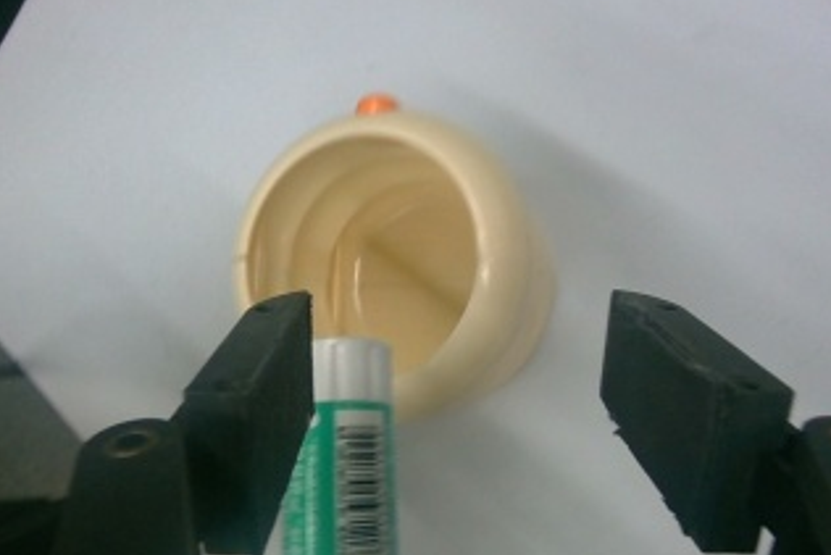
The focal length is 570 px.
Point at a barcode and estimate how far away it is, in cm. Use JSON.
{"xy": [361, 451], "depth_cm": 13.8}
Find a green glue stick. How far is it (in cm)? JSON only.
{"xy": [337, 503], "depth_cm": 13.3}
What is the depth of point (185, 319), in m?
0.310
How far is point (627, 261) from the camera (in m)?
0.238
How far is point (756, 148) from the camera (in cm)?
22.4
